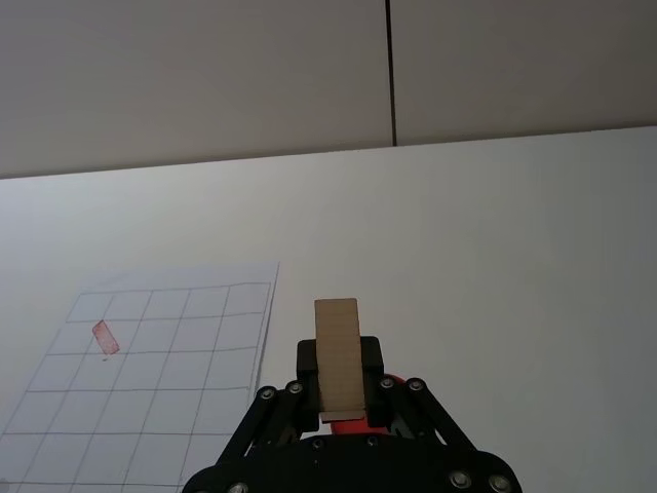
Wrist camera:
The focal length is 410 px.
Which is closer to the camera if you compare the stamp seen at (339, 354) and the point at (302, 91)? The stamp seen at (339, 354)
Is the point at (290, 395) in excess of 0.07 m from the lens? Yes
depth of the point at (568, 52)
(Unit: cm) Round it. 37 cm
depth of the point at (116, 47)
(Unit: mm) 407 mm
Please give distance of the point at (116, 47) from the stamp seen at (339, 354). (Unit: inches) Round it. 16 in
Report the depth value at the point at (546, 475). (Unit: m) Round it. 0.24 m
